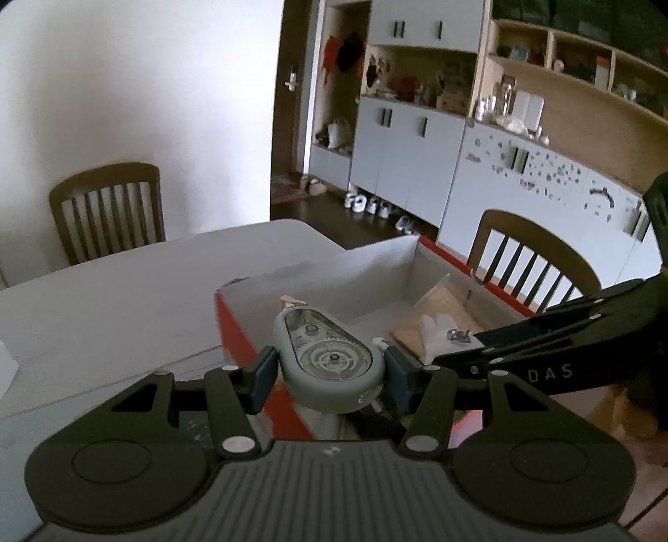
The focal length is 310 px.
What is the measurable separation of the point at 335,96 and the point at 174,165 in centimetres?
227.5

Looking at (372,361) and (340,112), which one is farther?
(340,112)

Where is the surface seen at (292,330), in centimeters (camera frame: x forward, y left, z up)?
(16.3, 2.0, -2.8)

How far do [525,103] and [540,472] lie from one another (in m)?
2.249

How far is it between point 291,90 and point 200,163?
2113 millimetres

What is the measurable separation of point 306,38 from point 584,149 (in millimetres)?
2614

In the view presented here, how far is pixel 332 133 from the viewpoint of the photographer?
9.073 ft

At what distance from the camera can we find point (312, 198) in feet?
9.267

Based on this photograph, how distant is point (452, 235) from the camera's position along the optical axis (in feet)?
6.703

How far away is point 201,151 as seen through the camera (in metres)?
1.096

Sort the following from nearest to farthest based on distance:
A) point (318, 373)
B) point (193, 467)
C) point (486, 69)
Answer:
point (193, 467)
point (318, 373)
point (486, 69)

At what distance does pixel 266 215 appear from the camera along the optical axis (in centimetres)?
146.4

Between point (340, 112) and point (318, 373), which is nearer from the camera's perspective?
point (318, 373)

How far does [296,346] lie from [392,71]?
2.857 metres

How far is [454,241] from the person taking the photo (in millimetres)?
2047

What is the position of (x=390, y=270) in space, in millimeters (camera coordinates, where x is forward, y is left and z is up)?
(414, -79, 10)

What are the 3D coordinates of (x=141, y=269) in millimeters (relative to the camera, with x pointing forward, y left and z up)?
(461, 320, 14)

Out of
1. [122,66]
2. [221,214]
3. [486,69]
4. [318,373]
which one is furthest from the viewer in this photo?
[486,69]

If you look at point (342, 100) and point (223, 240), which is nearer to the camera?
point (223, 240)

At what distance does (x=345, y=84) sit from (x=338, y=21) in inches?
27.86

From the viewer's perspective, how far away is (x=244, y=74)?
3.324 feet

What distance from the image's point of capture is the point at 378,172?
240.8 centimetres

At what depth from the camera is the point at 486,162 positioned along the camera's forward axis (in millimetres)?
1658
